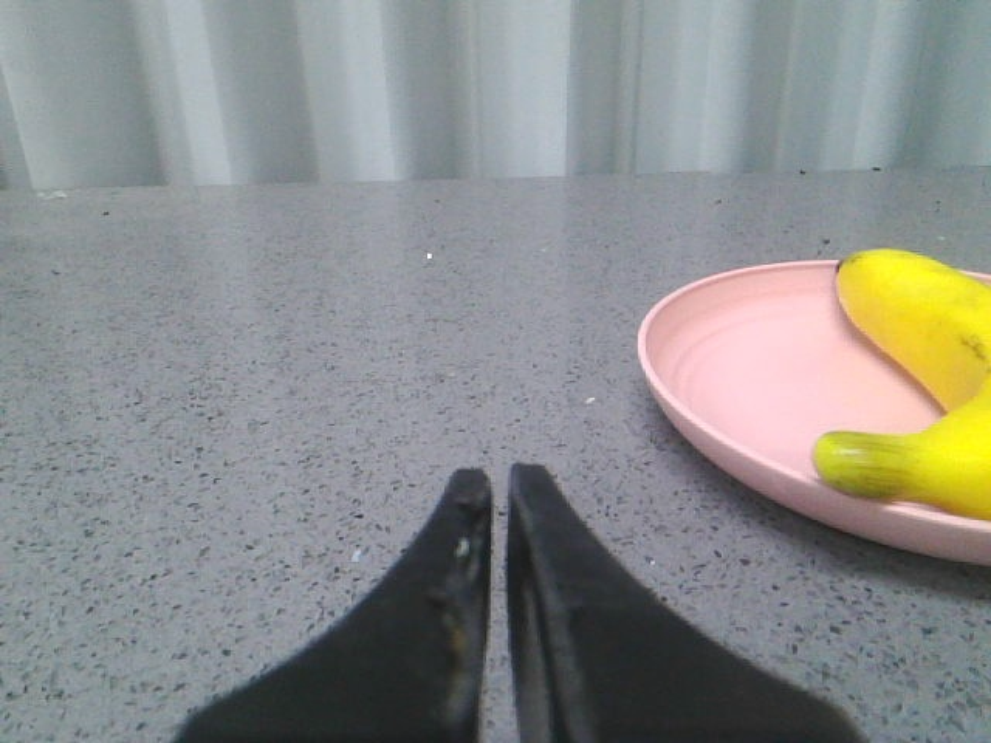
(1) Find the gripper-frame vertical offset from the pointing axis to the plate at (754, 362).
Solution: Down by 2.1 in
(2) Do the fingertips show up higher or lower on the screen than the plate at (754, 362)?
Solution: Lower
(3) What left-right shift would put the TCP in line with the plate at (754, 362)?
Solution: Right by 4.5 in
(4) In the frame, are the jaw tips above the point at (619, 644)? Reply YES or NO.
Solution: YES
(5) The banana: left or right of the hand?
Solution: Right
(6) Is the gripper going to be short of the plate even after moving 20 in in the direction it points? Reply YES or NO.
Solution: NO
